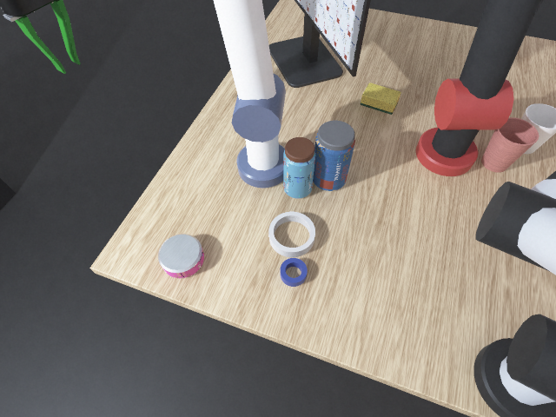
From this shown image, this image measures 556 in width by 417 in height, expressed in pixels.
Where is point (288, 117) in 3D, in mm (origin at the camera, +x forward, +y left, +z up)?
(963, -29, 240)

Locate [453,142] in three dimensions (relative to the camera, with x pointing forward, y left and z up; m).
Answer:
(0.793, -0.383, 0.145)

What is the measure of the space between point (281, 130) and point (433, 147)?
1.215 ft

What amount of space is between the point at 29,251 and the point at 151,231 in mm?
1120

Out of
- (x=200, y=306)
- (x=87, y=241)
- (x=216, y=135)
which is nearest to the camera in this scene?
(x=200, y=306)

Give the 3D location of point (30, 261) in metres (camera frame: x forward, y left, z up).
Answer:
(1.531, 1.039, -0.221)

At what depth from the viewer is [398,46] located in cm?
113.4

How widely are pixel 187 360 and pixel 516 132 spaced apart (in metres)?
1.222

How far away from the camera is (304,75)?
3.429 ft

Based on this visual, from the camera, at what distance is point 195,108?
2.045 m

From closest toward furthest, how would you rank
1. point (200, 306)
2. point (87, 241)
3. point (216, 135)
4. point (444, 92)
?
point (200, 306) < point (444, 92) < point (216, 135) < point (87, 241)

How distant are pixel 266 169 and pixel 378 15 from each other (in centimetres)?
79.5

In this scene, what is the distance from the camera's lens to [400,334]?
0.651 meters

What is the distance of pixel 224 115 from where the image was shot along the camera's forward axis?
97.1 cm

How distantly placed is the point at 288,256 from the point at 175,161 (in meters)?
0.374

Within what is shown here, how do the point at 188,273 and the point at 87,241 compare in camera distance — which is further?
the point at 87,241

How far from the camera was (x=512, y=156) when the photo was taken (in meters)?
0.795

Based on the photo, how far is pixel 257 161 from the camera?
0.794 metres

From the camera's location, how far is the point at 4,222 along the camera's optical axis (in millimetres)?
1638

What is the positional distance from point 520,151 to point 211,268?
0.697 metres

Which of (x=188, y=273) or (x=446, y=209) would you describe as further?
(x=446, y=209)

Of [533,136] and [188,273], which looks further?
[533,136]

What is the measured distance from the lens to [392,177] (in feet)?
2.780
